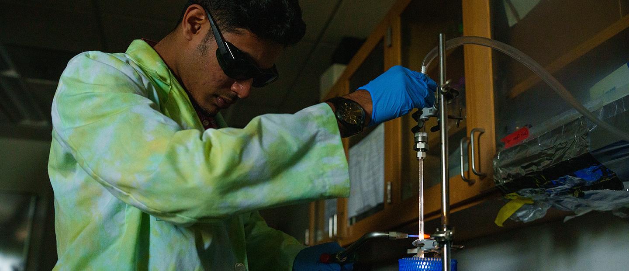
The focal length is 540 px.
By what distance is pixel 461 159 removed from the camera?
127cm

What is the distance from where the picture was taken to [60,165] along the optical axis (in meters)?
0.93

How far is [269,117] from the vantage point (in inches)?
30.8

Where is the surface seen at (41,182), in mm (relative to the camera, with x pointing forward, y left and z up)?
(4859, 2457, -419)

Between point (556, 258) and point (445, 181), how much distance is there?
742mm

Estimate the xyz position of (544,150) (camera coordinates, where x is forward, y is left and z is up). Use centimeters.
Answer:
(102, -43, -3)

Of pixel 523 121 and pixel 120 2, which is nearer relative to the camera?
pixel 523 121

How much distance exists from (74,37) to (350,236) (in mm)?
1893

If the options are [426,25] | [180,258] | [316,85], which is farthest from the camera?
[316,85]

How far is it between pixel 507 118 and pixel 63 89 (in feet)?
2.97

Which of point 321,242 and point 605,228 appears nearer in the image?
point 605,228

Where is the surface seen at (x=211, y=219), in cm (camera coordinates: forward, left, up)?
(74, 14, -12)

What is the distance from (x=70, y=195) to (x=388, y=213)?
108 cm

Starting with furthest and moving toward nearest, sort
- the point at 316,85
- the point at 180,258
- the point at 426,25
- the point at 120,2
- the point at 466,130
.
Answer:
1. the point at 316,85
2. the point at 120,2
3. the point at 426,25
4. the point at 466,130
5. the point at 180,258

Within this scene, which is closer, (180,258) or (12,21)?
(180,258)

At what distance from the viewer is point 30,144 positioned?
479 centimetres

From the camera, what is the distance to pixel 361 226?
2006mm

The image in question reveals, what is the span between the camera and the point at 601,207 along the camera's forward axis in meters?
1.08

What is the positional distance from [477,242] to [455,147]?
19.3 inches

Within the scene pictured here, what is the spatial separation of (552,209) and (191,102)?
867 millimetres

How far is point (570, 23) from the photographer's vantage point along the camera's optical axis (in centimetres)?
111

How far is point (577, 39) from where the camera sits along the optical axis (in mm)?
1092

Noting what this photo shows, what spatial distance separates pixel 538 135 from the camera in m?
1.04
